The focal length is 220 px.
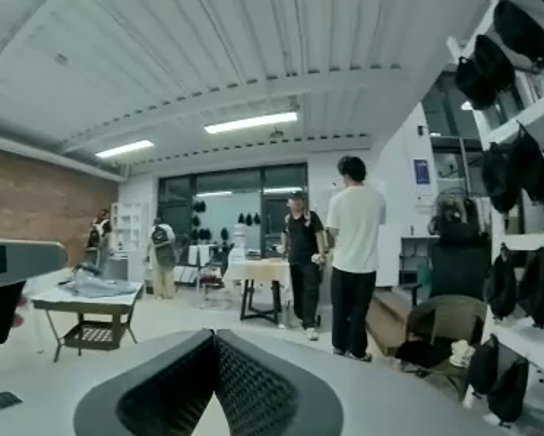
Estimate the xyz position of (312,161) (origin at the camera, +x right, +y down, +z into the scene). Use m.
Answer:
(0.748, -1.015, 4.031)

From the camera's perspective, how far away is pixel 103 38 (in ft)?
4.22

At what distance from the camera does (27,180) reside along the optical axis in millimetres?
2323

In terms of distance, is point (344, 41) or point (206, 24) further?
point (344, 41)

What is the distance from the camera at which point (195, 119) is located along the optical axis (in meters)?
2.97

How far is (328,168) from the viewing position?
395.3 centimetres

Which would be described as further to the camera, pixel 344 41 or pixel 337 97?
pixel 337 97

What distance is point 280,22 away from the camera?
1.58 meters

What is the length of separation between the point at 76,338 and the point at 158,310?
1.69 meters

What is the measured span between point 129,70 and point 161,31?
670 millimetres

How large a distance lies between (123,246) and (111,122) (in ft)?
8.46

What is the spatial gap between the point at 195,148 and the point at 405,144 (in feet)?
13.12

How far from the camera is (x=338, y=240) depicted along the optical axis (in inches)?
71.35

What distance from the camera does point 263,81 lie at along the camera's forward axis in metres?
2.34

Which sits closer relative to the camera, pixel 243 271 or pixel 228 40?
pixel 228 40

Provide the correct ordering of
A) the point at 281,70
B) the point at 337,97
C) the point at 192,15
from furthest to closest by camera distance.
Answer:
the point at 337,97 → the point at 281,70 → the point at 192,15

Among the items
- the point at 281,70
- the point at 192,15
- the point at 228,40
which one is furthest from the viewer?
the point at 281,70

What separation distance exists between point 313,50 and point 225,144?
2.41 meters

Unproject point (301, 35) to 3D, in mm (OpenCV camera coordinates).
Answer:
(357, -1663, 1746)

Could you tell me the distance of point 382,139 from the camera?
144.02 inches

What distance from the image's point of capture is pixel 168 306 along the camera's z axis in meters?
2.74

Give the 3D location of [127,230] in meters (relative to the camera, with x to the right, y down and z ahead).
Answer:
(-2.966, 0.262, 3.937)

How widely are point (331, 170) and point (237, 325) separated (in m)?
2.97
